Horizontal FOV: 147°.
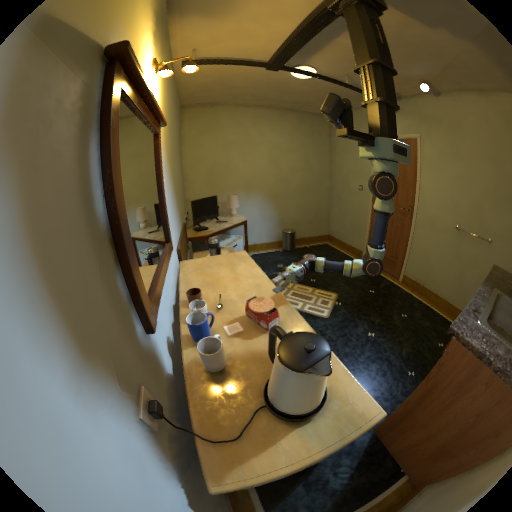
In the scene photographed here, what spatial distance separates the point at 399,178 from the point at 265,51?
88.87 inches

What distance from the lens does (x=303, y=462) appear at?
276mm

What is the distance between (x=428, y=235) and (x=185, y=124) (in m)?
3.76

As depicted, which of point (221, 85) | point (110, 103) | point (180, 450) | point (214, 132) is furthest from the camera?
point (214, 132)

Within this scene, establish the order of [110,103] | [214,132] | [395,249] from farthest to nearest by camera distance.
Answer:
[214,132]
[395,249]
[110,103]

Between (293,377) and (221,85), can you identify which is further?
(221,85)

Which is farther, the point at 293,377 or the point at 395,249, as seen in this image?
the point at 395,249

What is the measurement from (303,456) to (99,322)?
52.1cm

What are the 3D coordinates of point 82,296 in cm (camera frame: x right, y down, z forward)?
(-25.5, 5.9, 21.1)

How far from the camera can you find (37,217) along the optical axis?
0.409ft

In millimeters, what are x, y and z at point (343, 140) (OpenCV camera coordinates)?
(1576, -2080, 2942)

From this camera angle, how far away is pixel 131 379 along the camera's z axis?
11.35 inches

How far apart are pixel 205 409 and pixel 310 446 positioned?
11.73 inches

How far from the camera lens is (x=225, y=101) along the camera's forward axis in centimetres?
240.8

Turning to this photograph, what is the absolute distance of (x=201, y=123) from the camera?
256.8 cm

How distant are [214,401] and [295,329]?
1.338 feet

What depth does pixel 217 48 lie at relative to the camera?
1031 mm

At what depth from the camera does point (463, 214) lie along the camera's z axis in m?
1.29

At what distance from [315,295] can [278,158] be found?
2.34 metres

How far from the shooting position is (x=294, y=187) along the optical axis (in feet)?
11.21

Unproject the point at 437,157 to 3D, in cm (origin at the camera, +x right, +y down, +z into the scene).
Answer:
(211.5, -114.8, 143.2)

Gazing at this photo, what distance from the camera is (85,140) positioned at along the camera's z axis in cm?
21.3

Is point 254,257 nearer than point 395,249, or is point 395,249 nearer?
point 395,249
